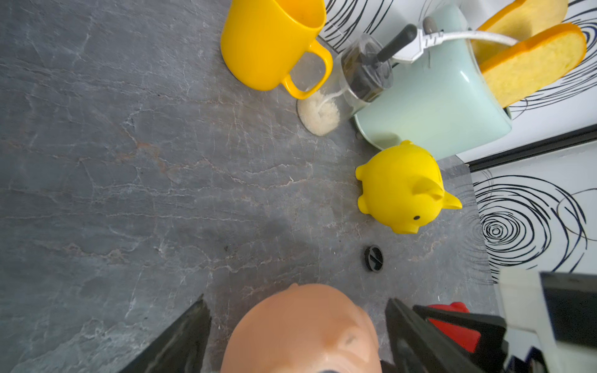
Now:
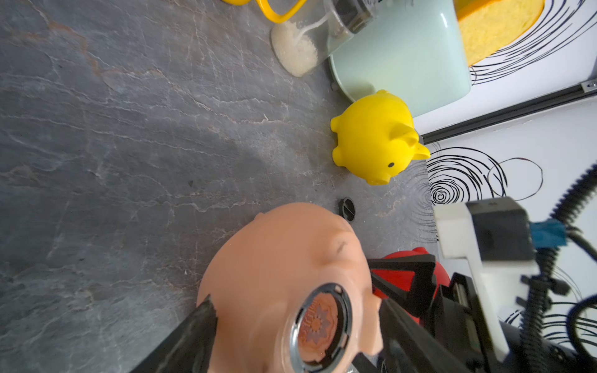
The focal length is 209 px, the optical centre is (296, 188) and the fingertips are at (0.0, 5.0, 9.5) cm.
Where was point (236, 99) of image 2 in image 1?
[265, 168]
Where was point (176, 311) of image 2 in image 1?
[210, 362]
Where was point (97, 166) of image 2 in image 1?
[160, 243]
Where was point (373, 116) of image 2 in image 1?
[396, 170]
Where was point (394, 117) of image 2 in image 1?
[418, 171]
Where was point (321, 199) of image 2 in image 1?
[346, 249]
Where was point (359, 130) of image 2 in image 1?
[382, 183]
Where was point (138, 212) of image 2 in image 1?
[186, 277]
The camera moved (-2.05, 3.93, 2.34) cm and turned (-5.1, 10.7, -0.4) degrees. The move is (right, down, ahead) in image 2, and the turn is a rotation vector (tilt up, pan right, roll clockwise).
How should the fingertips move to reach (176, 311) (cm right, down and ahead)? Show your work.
In image 1: (210, 362)
Lens distortion: small, but non-square pixels can throw off triangulation
Depth by eye ≈ 14.3 cm
Right of the camera ≈ -8.2 cm
Down from the camera ≈ 7.9 cm
Offset = (right, down, depth) - fingertips = (-8.2, 7.9, 14.3) - (0.0, 5.0, 9.5) = (-8.2, 2.9, 4.8) cm
If I closed now, would that point be between the fingertips? no
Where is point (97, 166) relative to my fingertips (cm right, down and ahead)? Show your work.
In image 1: (160, 243)
Lens distortion: small, but non-square pixels can throw off triangulation
Depth by eye ≈ 12.6 cm
Right of the camera = (x - centre x) × depth / focal length = (97 - 296) × 12.6 / 209 = -12.0 cm
Down from the camera = (y - centre y) × depth / focal length = (166 - 188) × 12.6 / 209 = -1.3 cm
Offset = (right, down, depth) - fingertips = (-12.0, -1.3, 12.6) - (0.0, 5.0, 9.5) = (-12.0, -6.3, 3.1) cm
If I closed now, would that point be between the fingertips? no
